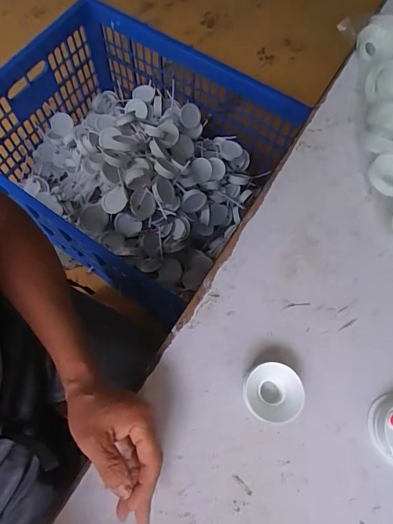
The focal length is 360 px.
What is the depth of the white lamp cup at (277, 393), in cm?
37.3
